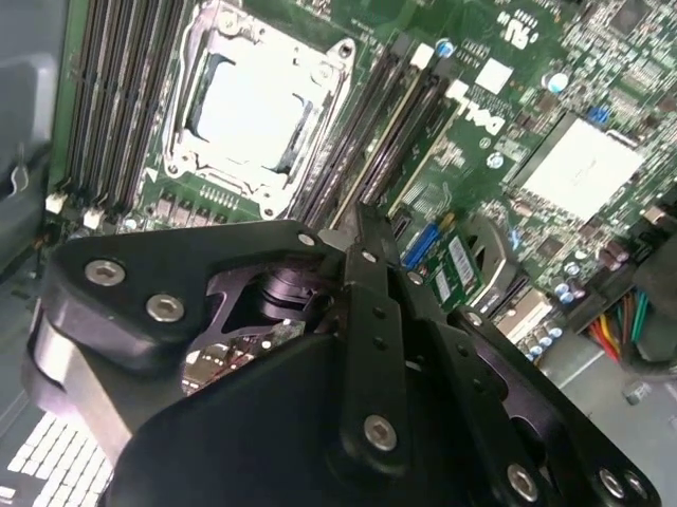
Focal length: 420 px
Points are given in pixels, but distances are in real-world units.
Now find how far pixel (216, 314) is from pixel (383, 319).
Answer:
about 0.038 m
Now find how far pixel (300, 444) is from pixel (102, 90).
Answer:
about 0.206 m
Now find how far pixel (141, 64) is from pixel (253, 62).
Answer:
about 0.055 m
